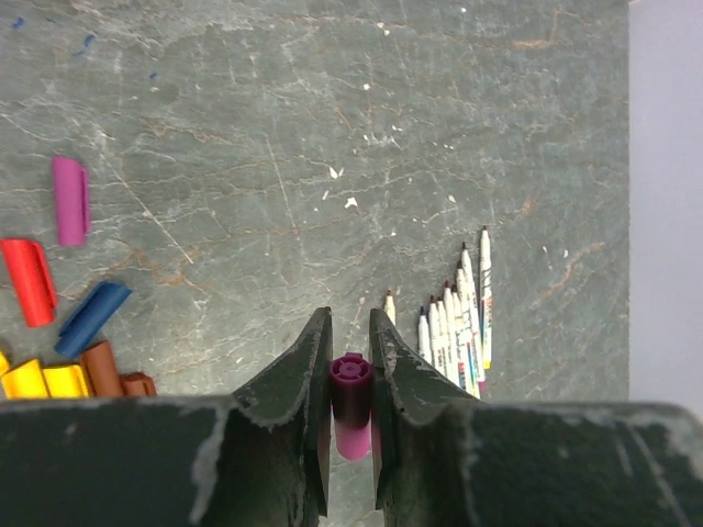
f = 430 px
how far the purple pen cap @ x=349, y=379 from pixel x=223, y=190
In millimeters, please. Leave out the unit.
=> 178
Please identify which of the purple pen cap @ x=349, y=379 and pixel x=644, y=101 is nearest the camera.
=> purple pen cap @ x=349, y=379
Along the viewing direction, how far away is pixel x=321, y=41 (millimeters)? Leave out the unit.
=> 299
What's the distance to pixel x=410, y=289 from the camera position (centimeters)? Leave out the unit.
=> 35.0
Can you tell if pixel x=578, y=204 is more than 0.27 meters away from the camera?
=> Yes
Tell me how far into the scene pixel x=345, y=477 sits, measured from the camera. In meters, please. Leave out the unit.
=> 0.311
